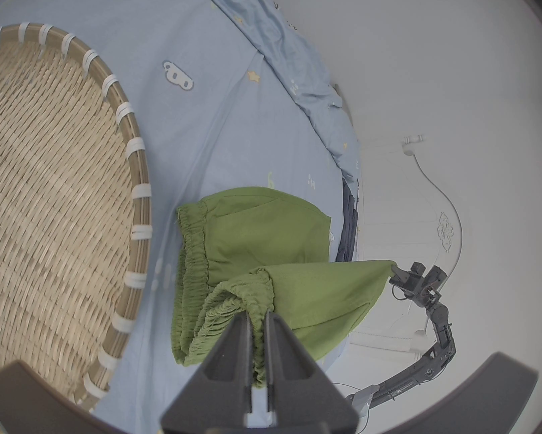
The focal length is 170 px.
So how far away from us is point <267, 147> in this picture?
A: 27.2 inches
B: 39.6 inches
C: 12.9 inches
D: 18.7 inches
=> C: 12.9 inches
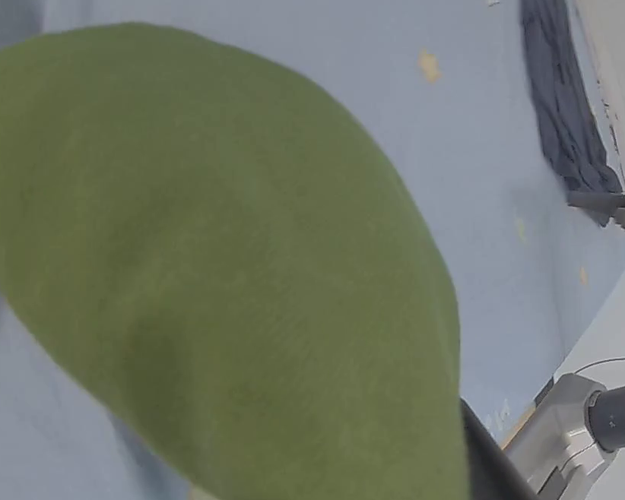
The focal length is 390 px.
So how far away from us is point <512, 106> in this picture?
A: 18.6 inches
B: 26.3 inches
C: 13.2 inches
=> A: 18.6 inches
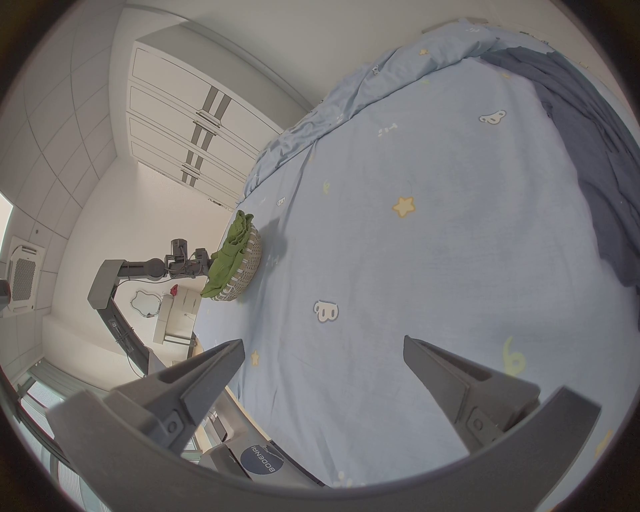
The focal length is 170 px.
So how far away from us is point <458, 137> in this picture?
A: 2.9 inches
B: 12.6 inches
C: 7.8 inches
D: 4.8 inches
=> C: 7.8 inches
